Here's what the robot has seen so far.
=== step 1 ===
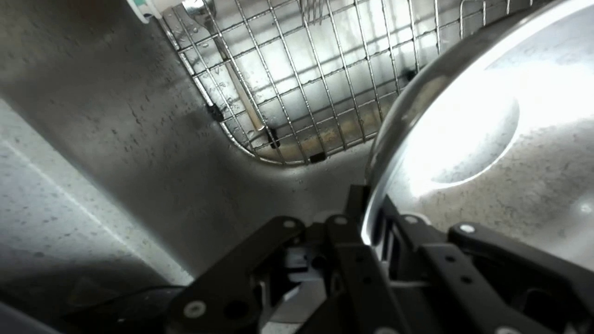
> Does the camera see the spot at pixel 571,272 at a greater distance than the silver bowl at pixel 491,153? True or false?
False.
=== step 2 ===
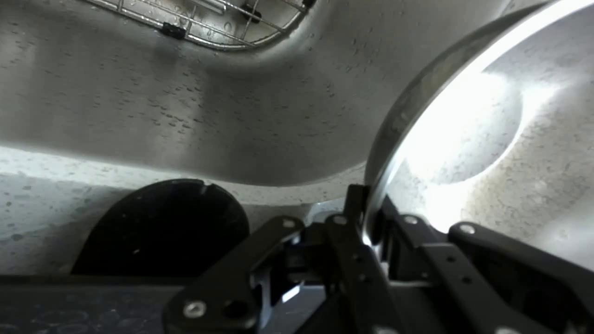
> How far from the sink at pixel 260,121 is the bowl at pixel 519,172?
19.5 cm.
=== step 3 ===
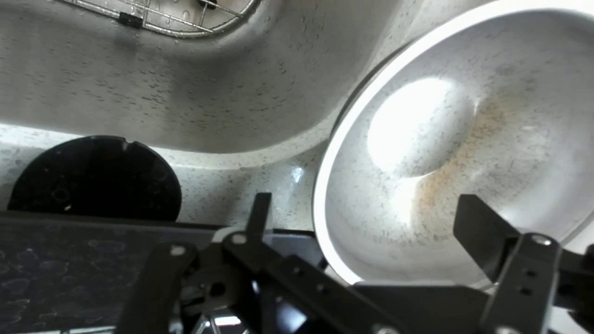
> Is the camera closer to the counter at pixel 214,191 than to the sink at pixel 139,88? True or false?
True.
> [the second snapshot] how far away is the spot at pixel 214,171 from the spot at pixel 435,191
14.0 cm.
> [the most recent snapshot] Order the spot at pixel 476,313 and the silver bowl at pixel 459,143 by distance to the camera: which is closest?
The spot at pixel 476,313.
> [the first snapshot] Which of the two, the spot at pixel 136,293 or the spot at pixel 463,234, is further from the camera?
The spot at pixel 136,293.
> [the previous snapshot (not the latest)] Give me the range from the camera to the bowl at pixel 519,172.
21.4 cm.
